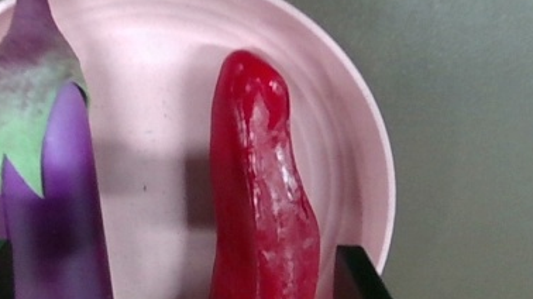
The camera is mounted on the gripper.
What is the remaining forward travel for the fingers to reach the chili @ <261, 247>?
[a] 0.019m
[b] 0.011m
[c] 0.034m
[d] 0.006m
c
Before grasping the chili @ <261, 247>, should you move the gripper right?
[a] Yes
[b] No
a
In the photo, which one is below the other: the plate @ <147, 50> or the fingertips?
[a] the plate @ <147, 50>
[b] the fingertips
b
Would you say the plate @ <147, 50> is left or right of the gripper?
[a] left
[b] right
a
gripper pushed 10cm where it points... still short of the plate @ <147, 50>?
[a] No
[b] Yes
a
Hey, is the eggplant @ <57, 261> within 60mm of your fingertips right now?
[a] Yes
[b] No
a
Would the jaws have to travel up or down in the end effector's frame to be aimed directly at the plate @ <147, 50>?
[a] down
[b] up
b
